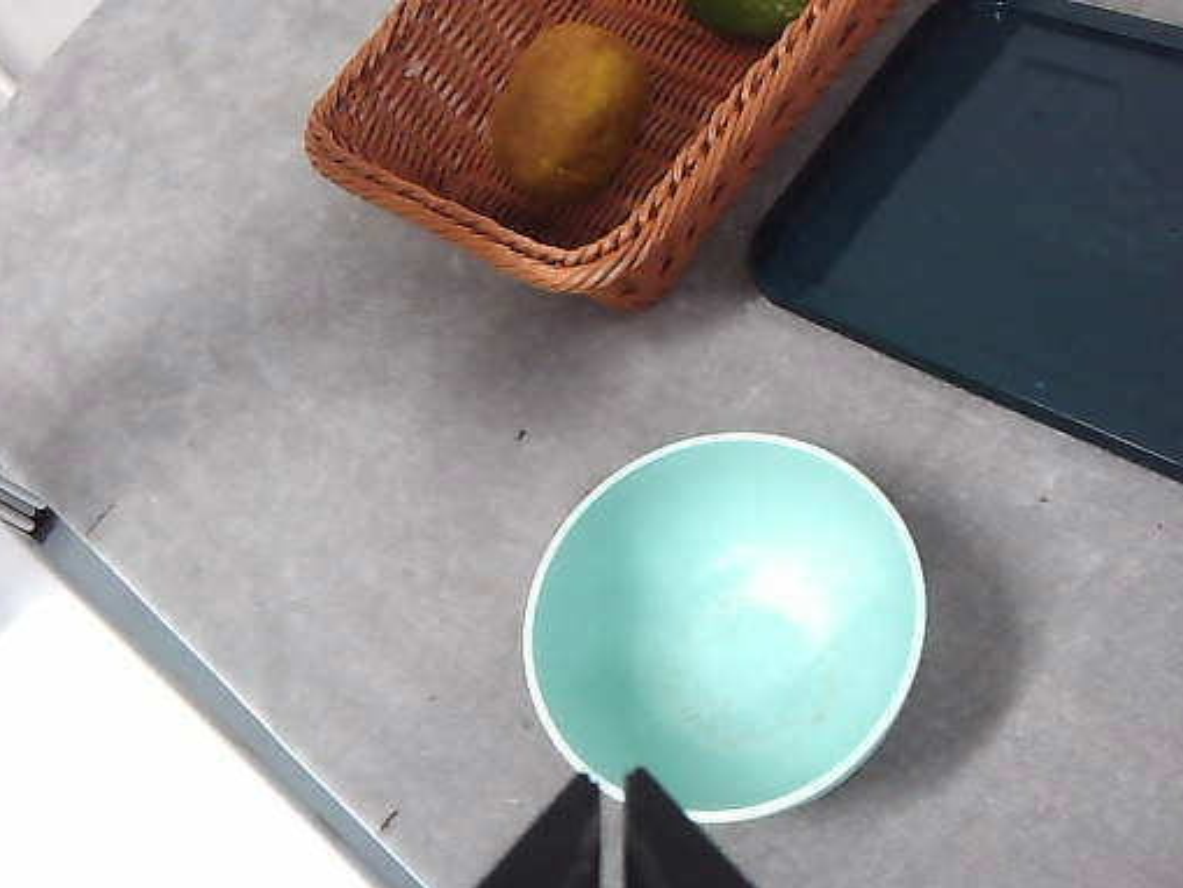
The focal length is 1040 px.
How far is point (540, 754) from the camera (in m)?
0.367
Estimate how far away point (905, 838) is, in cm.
31.5
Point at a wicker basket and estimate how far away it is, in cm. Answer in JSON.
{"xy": [635, 222], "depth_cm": 36.4}
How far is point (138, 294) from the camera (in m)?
0.544
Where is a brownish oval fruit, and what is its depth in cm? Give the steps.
Location: (568, 108)
Edges: (504, 82), (631, 146)
Apparent size = sqrt((631 - 504)**2 + (146 - 82)**2) = 142 px
Real size ~ 5.9 cm
Distance = focal length * real size / apparent size = 1040 * 5.9 / 142 = 43.2 cm
